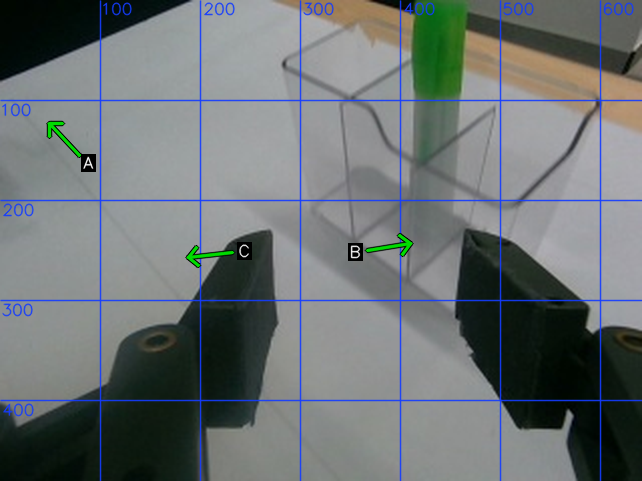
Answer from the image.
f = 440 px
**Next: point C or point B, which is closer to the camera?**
point B

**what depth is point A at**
394 millimeters

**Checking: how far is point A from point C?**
234 millimeters

